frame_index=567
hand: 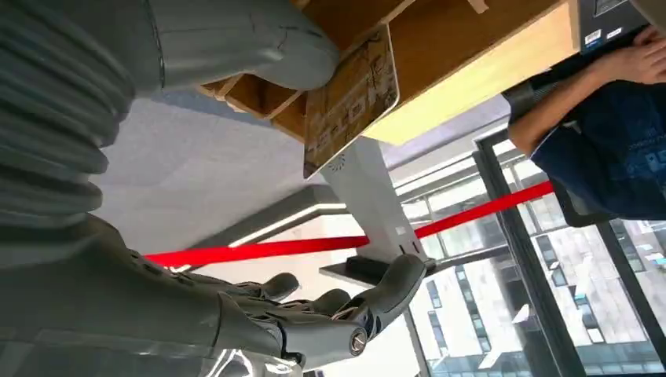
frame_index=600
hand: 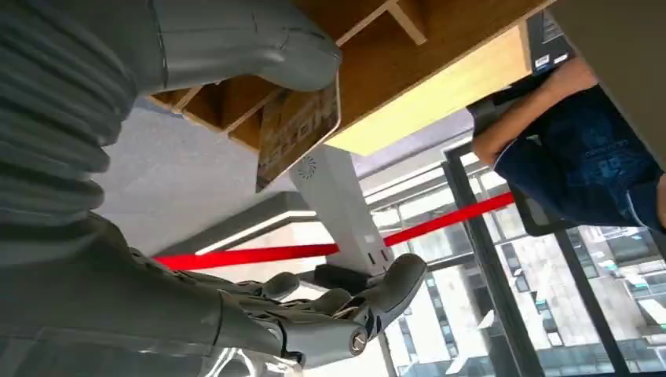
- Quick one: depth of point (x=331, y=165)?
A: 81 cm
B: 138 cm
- B: 138 cm
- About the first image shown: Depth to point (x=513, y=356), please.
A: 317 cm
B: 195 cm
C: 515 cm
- A: 317 cm
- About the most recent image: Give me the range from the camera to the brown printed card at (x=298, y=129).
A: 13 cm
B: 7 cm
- A: 13 cm
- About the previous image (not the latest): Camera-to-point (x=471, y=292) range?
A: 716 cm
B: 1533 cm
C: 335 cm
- C: 335 cm
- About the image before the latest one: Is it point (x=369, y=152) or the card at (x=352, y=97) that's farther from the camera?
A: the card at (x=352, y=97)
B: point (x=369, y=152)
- B: point (x=369, y=152)
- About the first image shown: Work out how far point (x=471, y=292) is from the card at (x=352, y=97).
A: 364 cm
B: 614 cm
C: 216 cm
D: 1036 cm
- A: 364 cm
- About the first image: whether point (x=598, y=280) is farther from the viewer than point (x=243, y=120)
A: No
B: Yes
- B: Yes
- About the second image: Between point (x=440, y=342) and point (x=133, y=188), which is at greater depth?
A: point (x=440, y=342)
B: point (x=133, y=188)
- A: point (x=440, y=342)
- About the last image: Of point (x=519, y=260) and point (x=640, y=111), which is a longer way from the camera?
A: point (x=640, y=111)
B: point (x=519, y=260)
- B: point (x=519, y=260)
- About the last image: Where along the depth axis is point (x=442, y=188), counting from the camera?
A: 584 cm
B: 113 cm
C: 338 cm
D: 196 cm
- C: 338 cm
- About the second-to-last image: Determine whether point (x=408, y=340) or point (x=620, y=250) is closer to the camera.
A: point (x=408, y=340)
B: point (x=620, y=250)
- B: point (x=620, y=250)
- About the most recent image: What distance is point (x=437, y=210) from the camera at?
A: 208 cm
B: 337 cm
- B: 337 cm
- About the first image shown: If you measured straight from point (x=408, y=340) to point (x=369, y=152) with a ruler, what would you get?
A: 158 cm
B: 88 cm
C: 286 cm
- C: 286 cm
